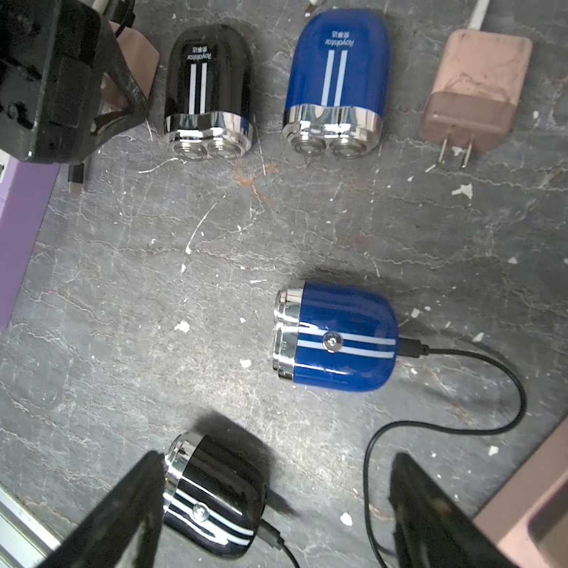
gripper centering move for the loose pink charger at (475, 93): Right 9.8 centimeters, then up 9.6 centimeters
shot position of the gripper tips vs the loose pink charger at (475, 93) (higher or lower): Lower
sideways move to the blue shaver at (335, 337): Right 2.8 centimeters
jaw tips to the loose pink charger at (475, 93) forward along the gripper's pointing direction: 12.3 centimeters
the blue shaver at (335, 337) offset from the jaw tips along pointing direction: 7.9 centimeters
